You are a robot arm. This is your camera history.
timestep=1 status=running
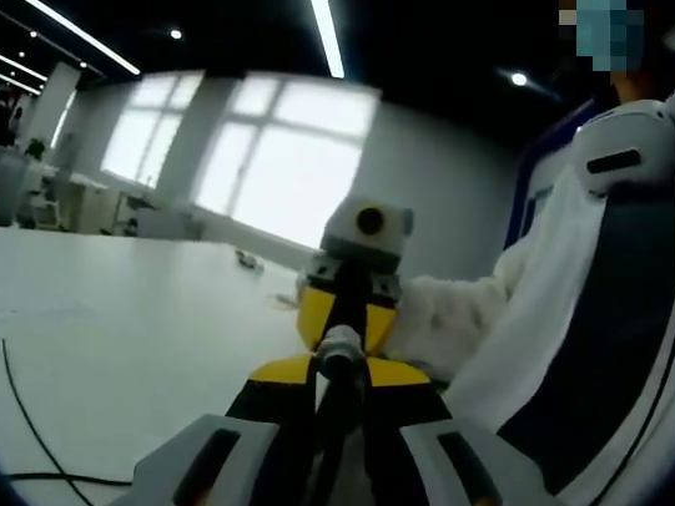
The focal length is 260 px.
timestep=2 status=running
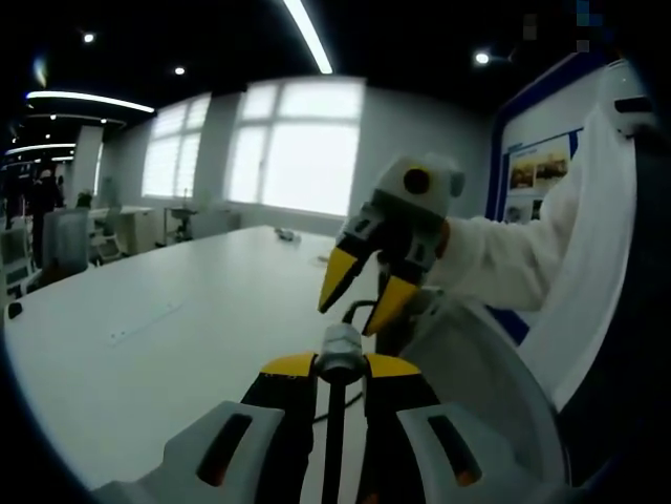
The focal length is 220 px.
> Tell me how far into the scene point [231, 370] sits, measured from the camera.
Around 37 cm
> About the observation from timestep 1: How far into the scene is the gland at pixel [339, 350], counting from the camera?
Around 11 cm
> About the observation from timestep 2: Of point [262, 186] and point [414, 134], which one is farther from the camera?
Point [262, 186]
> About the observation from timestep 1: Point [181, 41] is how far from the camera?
Around 214 cm
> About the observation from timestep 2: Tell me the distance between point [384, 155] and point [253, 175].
Around 162 cm
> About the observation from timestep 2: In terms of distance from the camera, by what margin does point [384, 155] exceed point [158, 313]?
Around 179 cm
